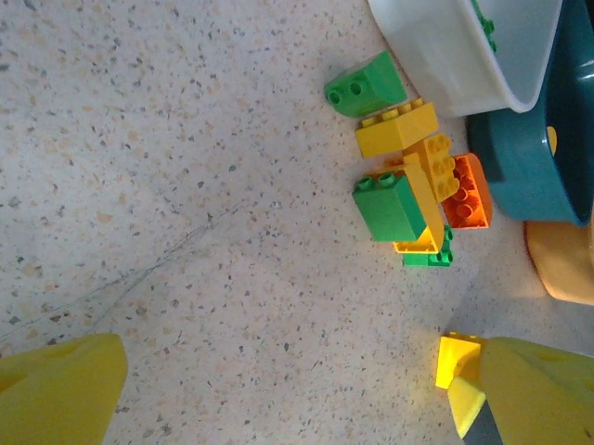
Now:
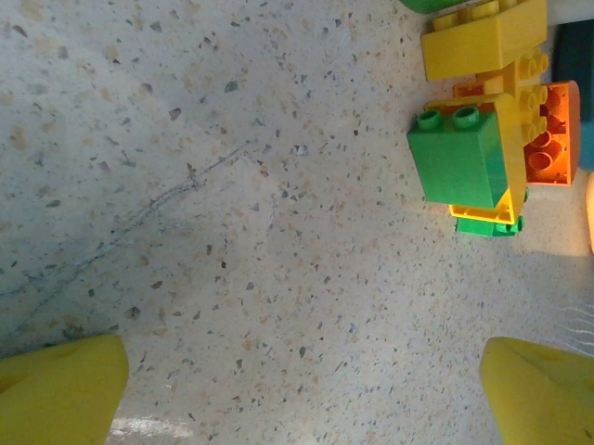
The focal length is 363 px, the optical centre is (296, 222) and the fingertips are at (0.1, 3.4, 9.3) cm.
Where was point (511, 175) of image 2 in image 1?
[428, 218]
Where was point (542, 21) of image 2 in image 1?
[433, 118]
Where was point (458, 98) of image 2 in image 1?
[386, 168]
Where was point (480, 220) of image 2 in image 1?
[417, 253]
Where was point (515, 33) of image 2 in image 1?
[411, 127]
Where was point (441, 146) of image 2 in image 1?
[373, 199]
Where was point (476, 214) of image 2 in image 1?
[413, 249]
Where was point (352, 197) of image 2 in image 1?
[315, 237]
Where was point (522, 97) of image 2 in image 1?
[434, 166]
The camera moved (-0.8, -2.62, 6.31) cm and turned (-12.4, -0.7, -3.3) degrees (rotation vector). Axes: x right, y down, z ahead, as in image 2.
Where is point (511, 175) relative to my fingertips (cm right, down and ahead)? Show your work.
Same point in image 1: (428, 218)
Lens distortion: small
With the camera's turn undone = (428, 218) rotated by (12.4, 0.7, 3.3) degrees = (439, 146)
Disparity in x = 439 - 511 = -72 px
Pixels from centre = 439 - 296 = 143 px
Depth = (focal length × move right - pixels from centre × move ahead) / disparity = (363 × (-0.8) - 143 × 6.31) / (-72) = (-290.4 - 902.33) / (-72) = -1192.73 / (-72) = 16.6 cm
Right of the camera = (x - centre x) × depth / focal length = (511 - 296) × 16.6 / 363 = 9.8 cm
Down from the camera = (y - centre y) × depth / focal length = (175 - 222) × 16.6 / 363 = -2.1 cm
Offset = (right, down, depth) - fingertips = (9.8, -2.1, 16.6) - (0.1, 3.4, 9.3) = (9.7, -5.5, 7.3) cm
Is that point where the fingertips would close? no
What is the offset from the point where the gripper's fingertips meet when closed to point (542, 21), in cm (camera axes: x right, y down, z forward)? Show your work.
Same point in image 1: (433, 118)
Lens distortion: small
With the camera's turn undone = (433, 118) rotated by (12.4, 0.7, 3.3) degrees = (459, 34)
Disparity in x = 459 - 542 = -83 px
Pixels from centre = 459 - 296 = 163 px
Depth = (focal length × move right - pixels from centre × move ahead) / disparity = (363 × (-0.8) - 163 × 6.31) / (-83) = (-290.4 - 1028.53) / (-83) = -1318.93 / (-83) = 15.9 cm
Right of the camera ≈ 10.9 cm
Down from the camera ≈ -8.9 cm
Offset = (right, down, depth) - fingertips = (10.9, -8.9, 15.9) - (0.1, 3.4, 9.3) = (10.8, -12.3, 6.6) cm
Is that point where the fingertips would close? no
